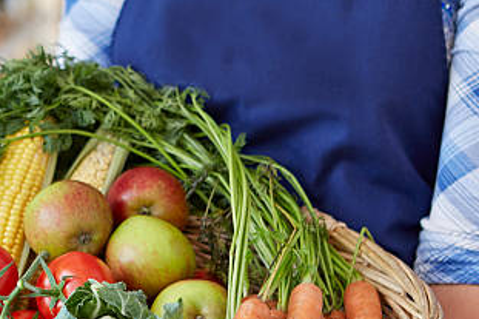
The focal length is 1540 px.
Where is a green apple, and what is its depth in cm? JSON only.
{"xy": [150, 255], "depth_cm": 123.5}
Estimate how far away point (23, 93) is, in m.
1.334
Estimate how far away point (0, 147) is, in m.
1.324
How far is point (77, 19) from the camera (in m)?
1.427
